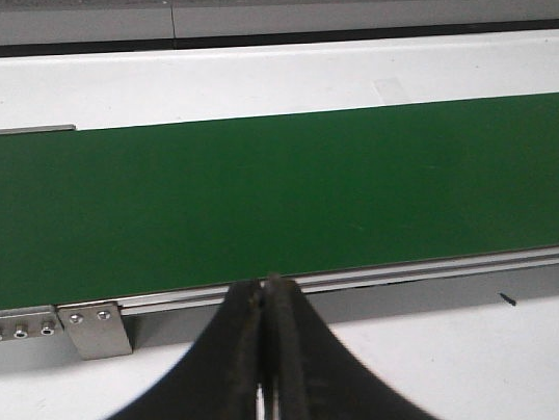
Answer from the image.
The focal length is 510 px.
For this photo, is pixel (196, 16) or pixel (289, 273) closer to the camera?
Answer: Pixel (289, 273).
How far does the camera sit from pixel (397, 207)? No need to be exact.
Answer: About 14 in.
Pixel (42, 147) — depth? No need to be exact.
Answer: About 15 in.
Pixel (262, 398) vs pixel (187, 284): is the first one nearer the camera? Write 1 for yes and 0 for no.
Answer: 1
What depth does the camera see pixel (270, 193) at? No need to be exact.
Answer: About 14 in.
